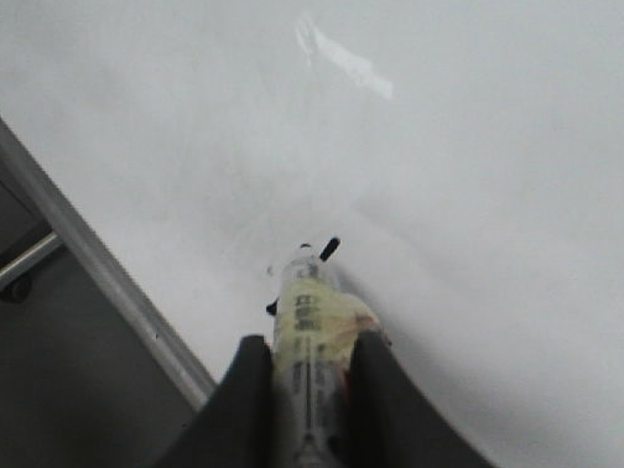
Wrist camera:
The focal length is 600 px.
1. Quick one: depth of pixel x=365, y=211? No need to be exact.
Approx. 23 centimeters
2. Report the point-to-point distance between pixel x=145, y=425 and pixel x=326, y=84. No need to be exact.
Approx. 109 centimeters
3. Camera distance of pixel x=331, y=161? No need to be exact.
Approx. 24 centimeters
